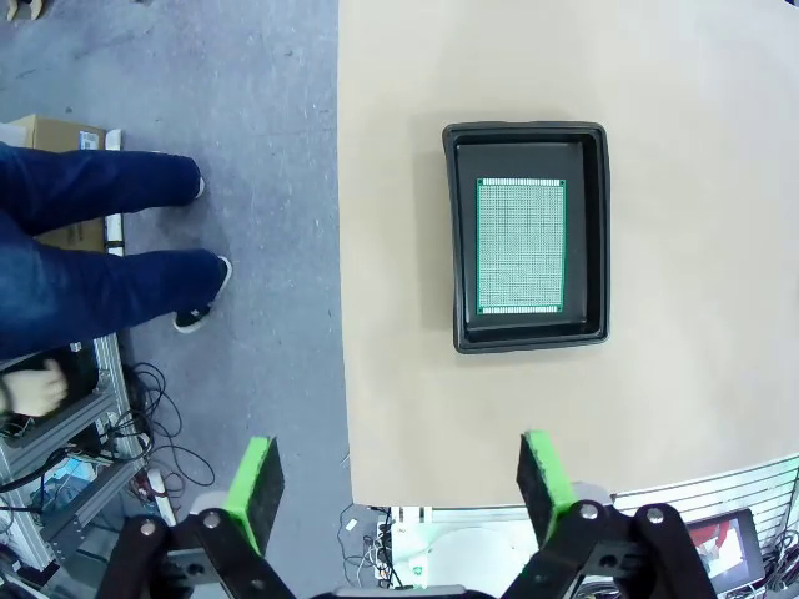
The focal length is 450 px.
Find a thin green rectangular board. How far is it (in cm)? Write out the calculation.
Position in the image: (519, 211)
Edges: (521, 179), (521, 312)
Span in the image = 312 - 179 = 133 px
Real span ≈ 11.9 cm
Distance = focal length × real span / span in the image = 450 × 11.9 / 133 = 40.3 cm
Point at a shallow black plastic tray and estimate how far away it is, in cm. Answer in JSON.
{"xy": [483, 150], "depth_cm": 36.6}
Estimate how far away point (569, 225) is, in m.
0.376
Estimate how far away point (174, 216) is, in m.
1.282
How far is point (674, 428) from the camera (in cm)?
42.0
